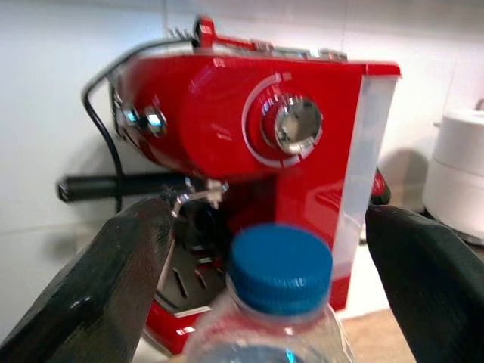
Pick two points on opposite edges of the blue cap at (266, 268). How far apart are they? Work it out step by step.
Physical span ≈ 2.9 cm
Edges: (228, 263), (330, 277)
Span in pixels = √((330 − 228)² + (277 − 263)²) = 103 px
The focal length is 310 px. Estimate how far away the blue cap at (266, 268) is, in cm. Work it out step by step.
Distance = focal length × physical span / span in pixels = 310 × 2.9 / 103 = 8.7 cm
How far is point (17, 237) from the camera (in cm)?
39.2
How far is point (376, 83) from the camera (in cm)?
26.5
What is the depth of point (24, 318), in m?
0.056
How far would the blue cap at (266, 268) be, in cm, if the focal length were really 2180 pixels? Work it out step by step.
Distance = focal length × physical span / span in pixels = 2180 × 2.9 / 103 = 61.4 cm
